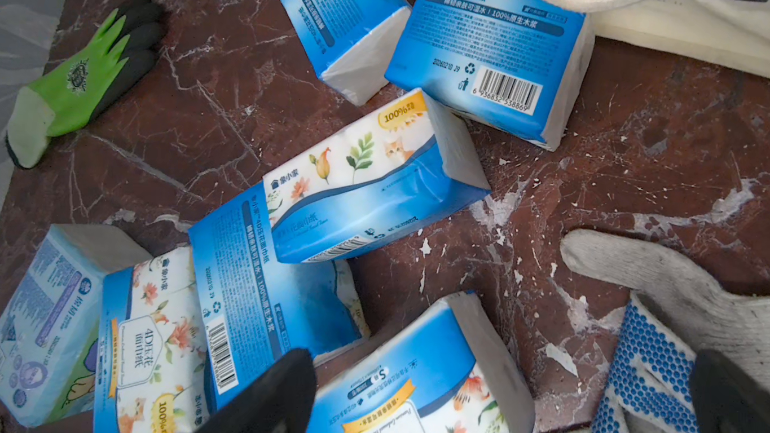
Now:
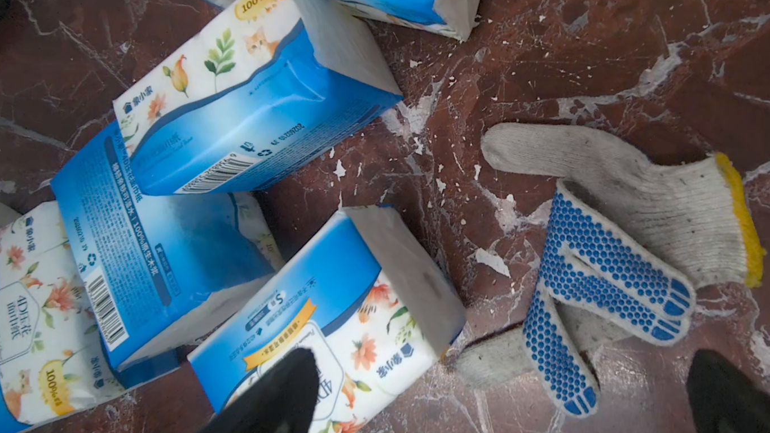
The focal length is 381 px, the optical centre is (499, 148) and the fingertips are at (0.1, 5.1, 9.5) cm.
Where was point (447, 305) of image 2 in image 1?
[522, 398]
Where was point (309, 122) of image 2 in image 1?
[422, 216]
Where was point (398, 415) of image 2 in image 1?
out of view
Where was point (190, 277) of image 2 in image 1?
[301, 338]
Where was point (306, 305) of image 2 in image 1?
[406, 385]
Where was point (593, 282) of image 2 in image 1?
[663, 399]
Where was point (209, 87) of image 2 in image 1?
[347, 178]
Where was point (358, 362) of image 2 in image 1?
out of view
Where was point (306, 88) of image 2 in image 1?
[429, 191]
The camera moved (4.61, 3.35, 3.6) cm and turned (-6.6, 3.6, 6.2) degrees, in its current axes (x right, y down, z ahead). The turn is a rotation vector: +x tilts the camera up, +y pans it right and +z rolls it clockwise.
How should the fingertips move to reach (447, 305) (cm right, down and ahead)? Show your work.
In image 1: (522, 398)
Lens distortion: small
With the camera's turn undone = (522, 398) rotated by (6.6, -3.6, -6.2) degrees = (520, 336)
Parallax in x = 520 - 447 = 73 px
Pixels from centre = 520 - 499 = 21 px
Depth = (focal length × move right - pixels from centre × move ahead) / parallax = (381 × 4.61 - 21 × 3.6) / 73 = (1756.41 - 75.6) / 73 = 1680.81 / 73 = 23.0 cm
Right of the camera ≈ -3.2 cm
Down from the camera ≈ 8.9 cm
From the fingertips = (right, down, depth) - fingertips = (-3.2, 8.9, 23.0) - (0.1, 5.1, 9.5) = (-3.3, 3.8, 13.5) cm
Between the fingers? no
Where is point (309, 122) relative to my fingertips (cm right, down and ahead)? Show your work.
In image 1: (422, 216)
Lens distortion: small
With the camera's turn undone = (422, 216) rotated by (6.6, -3.6, -6.2) degrees = (404, 181)
Parallax in x = 404 - 309 = 95 px
Pixels from centre = 404 - 499 = -95 px
Depth = (focal length × move right - pixels from centre × move ahead) / parallax = (381 × 4.61 - (-95) × 3.6) / 95 = (1756.41 - (-342)) / 95 = 2098.41 / 95 = 22.1 cm
Right of the camera = (x - centre x) × depth / focal length = (309 - 499) × 22.1 / 381 = -11.0 cm
Down from the camera = (y - centre y) × depth / focal length = (122 - 148) × 22.1 / 381 = -1.5 cm
From the fingertips = (right, down, depth) - fingertips = (-11.0, -1.5, 22.1) - (0.1, 5.1, 9.5) = (-11.1, -6.6, 12.6) cm
Between the fingers? no
